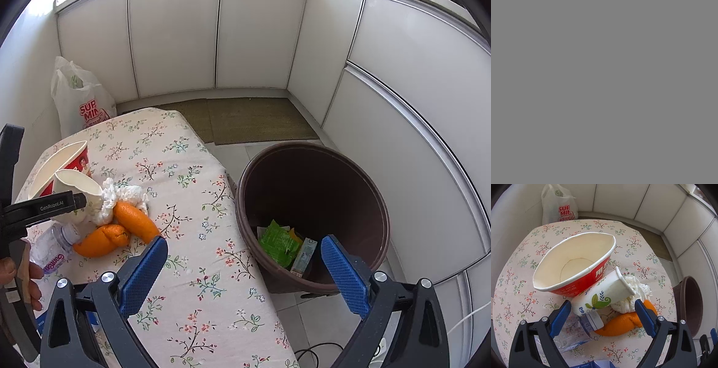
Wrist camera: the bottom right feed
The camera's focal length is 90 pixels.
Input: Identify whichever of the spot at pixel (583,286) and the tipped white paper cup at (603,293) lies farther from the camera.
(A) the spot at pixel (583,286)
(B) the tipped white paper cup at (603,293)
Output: (A)
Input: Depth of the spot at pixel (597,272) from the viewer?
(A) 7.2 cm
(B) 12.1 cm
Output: (B)
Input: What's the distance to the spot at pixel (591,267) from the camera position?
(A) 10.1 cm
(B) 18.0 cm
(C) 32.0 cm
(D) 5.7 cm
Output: (A)
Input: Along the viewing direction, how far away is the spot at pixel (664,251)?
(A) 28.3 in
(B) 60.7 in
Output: (A)
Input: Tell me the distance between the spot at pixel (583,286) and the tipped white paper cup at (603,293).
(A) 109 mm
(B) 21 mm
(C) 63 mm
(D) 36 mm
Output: (D)
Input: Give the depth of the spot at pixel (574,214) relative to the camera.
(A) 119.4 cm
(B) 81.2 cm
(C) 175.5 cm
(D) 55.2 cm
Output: (D)
